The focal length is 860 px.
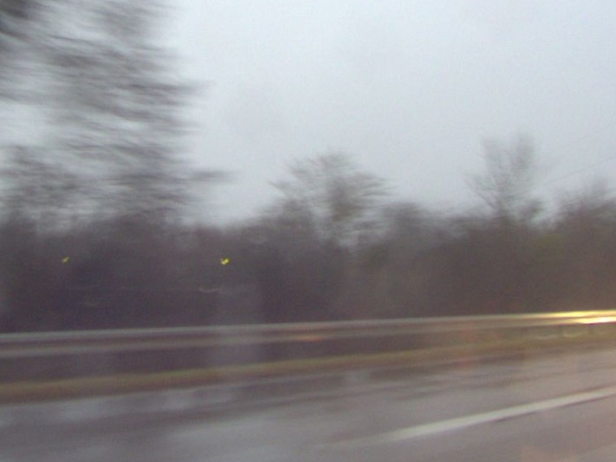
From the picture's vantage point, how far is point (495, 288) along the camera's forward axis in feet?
139

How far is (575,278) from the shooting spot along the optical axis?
147 ft

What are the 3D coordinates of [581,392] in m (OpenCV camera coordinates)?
(3.52, 2.07, 12.31)

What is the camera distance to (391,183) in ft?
151

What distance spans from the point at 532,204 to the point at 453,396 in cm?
3615

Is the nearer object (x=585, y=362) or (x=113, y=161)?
(x=585, y=362)

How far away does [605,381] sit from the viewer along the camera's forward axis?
13756 millimetres

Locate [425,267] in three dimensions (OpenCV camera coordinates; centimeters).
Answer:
(510, 161, 4077)

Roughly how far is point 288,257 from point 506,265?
34.9ft

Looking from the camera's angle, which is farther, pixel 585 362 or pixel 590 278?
pixel 590 278

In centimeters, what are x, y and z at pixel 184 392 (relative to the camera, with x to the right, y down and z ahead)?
(-165, 208, 1137)

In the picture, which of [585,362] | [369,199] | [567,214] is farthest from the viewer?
[567,214]

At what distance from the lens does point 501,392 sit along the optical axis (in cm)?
1174

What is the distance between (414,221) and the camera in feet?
135

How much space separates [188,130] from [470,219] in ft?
74.0

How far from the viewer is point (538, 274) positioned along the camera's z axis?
44221 mm

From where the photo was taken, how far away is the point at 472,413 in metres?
10.2

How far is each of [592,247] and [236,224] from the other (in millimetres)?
17624

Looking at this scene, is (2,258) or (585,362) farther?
(2,258)

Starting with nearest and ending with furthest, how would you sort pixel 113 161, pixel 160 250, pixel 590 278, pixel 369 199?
pixel 113 161 → pixel 160 250 → pixel 369 199 → pixel 590 278

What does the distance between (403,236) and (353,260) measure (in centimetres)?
294

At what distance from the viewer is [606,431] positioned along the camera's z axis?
8.98 m

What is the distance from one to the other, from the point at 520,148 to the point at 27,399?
3647 cm
